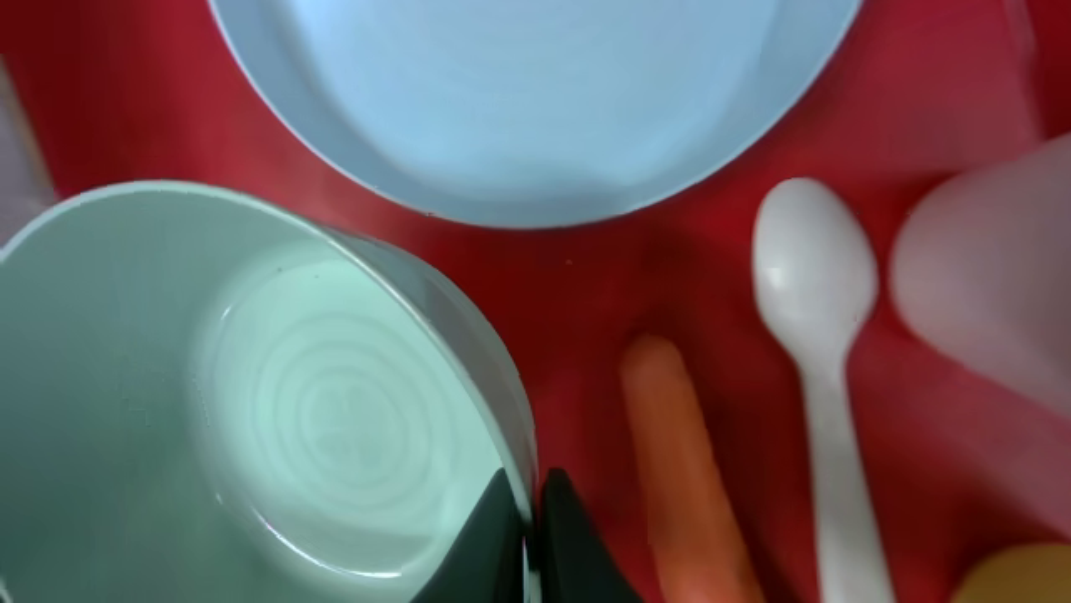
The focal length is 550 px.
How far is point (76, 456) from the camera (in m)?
0.110
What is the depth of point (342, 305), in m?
0.114
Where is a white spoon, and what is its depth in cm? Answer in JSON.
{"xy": [815, 270], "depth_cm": 15.7}
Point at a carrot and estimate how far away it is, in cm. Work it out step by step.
Pixel: (693, 530)
Edge pixels: (642, 488), (715, 464)
Size in pixels = sqrt((715 - 642)**2 + (488 - 464)**2) = 77 px
Real size ~ 2.2 cm
Depth = focal length * real size / size in pixels = 550 * 2.2 / 77 = 15.7 cm
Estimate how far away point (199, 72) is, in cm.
17.2
